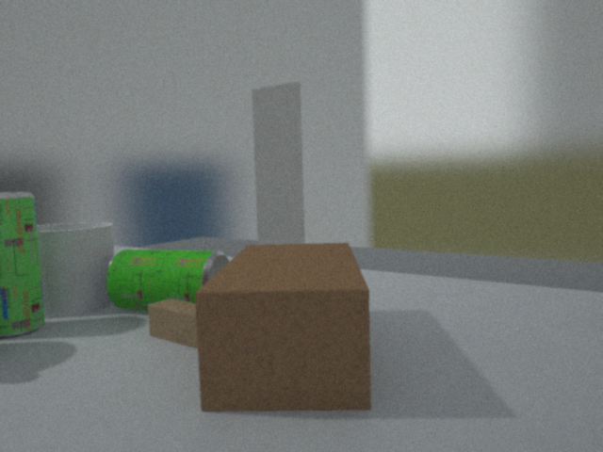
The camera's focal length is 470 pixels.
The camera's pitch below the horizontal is 6 degrees.
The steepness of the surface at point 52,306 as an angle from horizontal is 86 degrees.
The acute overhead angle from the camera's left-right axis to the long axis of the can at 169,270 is 17 degrees.
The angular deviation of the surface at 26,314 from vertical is 0 degrees.
